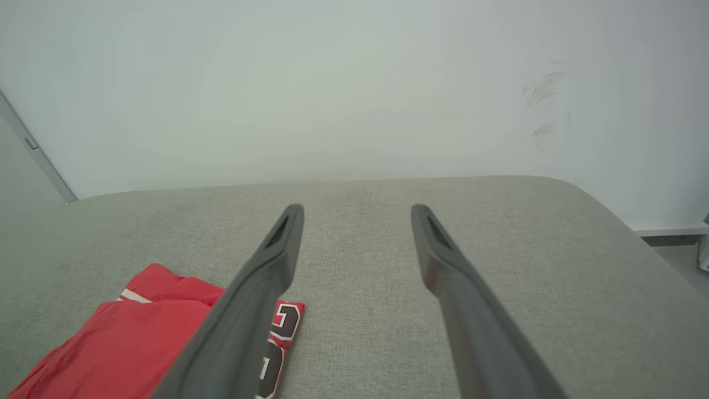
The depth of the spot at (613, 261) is 30.2 centimetres.
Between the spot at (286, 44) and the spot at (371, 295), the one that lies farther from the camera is the spot at (286, 44).
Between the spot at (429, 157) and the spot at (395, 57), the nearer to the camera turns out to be the spot at (395, 57).
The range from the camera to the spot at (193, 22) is 56.9 centimetres.
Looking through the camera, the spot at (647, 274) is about 28.6 centimetres away.
